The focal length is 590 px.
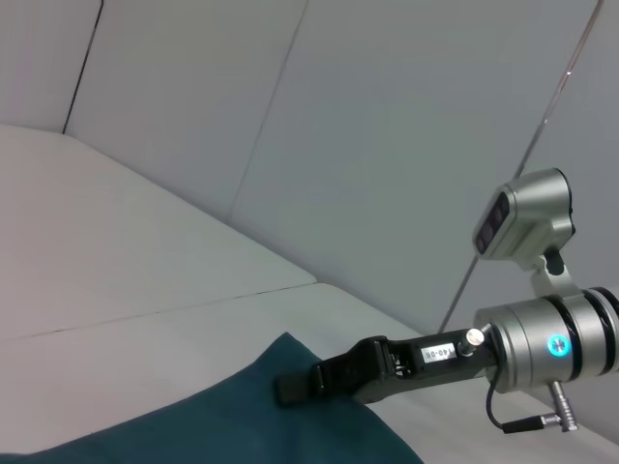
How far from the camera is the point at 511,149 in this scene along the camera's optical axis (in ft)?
2.503

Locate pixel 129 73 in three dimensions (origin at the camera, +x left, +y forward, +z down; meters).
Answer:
(0.306, 1.045, -0.287)

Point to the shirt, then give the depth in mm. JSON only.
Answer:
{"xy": [223, 425], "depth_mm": 416}

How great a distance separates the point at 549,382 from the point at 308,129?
566mm

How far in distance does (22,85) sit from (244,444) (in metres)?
0.836

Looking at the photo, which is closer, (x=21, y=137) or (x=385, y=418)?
(x=385, y=418)

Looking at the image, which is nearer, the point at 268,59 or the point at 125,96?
the point at 268,59

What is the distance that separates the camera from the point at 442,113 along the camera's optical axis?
801 millimetres

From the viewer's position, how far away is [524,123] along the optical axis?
0.754 meters

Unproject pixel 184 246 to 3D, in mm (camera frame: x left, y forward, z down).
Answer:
(156, 775, 13)

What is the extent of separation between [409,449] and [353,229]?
1.470 feet

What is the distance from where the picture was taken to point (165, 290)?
61.4cm

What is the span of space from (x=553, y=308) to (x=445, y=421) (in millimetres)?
202

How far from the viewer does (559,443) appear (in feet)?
2.109

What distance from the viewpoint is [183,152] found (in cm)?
100.4

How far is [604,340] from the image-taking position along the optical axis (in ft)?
1.357

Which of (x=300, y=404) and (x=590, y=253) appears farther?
(x=590, y=253)

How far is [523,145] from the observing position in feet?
2.481
